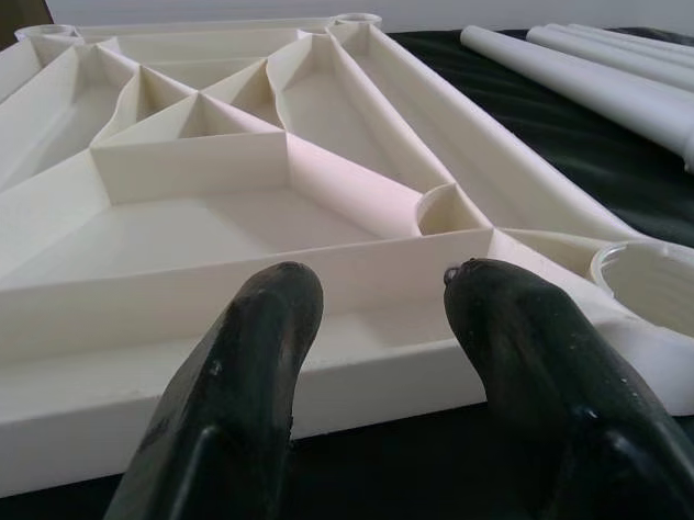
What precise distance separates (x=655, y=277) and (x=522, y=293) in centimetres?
12.0

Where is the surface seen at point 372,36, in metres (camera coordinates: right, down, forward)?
(0.029, -0.249, 0.493)

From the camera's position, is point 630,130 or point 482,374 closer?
point 482,374

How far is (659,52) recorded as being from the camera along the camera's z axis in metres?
0.459

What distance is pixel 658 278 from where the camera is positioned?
0.158m

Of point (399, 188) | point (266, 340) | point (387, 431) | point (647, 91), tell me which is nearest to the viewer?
point (266, 340)

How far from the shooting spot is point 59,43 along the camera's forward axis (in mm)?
405

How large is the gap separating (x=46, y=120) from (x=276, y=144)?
0.640 feet

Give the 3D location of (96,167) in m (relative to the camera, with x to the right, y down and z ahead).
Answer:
(-0.132, -0.049, 0.234)

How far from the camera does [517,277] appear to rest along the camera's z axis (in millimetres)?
78

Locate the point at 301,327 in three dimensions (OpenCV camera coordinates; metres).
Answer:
(-0.008, 0.012, 0.082)

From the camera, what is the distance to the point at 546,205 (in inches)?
8.82

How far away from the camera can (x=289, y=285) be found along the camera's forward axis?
84mm

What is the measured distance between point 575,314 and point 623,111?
0.362 metres

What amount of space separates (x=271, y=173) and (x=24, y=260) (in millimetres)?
125

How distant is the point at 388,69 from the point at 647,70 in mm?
244

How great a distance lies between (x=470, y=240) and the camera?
0.564 ft

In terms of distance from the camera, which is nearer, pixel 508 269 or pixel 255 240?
pixel 508 269

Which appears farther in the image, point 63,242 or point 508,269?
point 63,242

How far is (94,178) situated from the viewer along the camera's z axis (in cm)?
23.4

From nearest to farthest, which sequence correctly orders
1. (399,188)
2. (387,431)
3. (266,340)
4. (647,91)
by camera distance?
(266,340) → (387,431) → (399,188) → (647,91)

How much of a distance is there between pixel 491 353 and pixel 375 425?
75mm

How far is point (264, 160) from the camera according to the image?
0.249 metres
